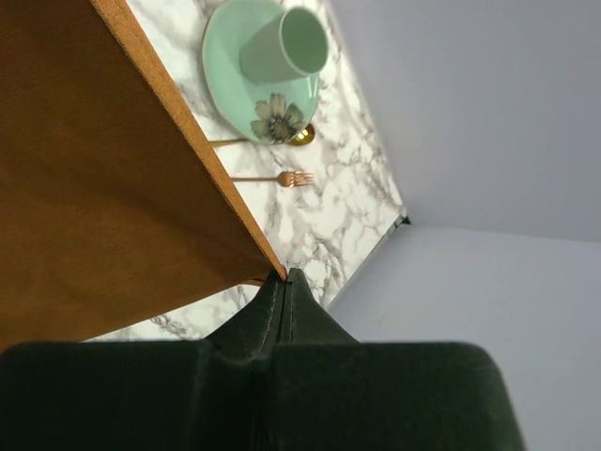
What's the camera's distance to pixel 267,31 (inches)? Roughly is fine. ~17in
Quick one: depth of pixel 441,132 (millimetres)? ~625mm
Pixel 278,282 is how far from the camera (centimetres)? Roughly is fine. ~13cm
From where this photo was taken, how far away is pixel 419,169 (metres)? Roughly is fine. ~0.71m
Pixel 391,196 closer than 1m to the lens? yep
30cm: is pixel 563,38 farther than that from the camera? yep
